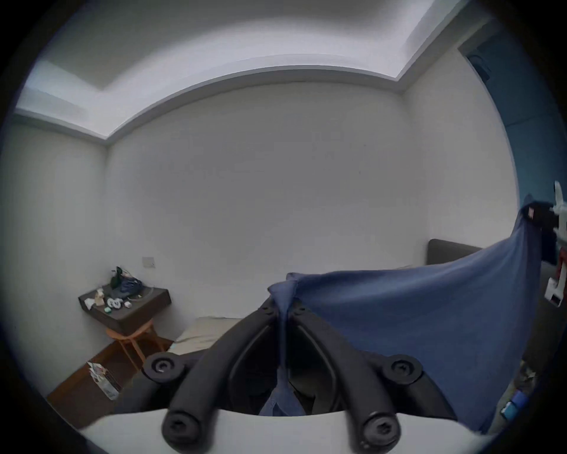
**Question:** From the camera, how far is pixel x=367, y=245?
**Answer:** Maybe 1103 mm.

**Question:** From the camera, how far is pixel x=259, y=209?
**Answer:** Maybe 1117 mm.

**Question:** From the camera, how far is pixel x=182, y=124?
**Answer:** Maybe 1089 mm.

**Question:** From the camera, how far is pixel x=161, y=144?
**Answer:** Maybe 1106 mm.

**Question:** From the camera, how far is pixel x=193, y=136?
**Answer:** Maybe 1095 mm.

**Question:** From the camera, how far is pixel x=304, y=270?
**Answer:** Maybe 1134 mm.

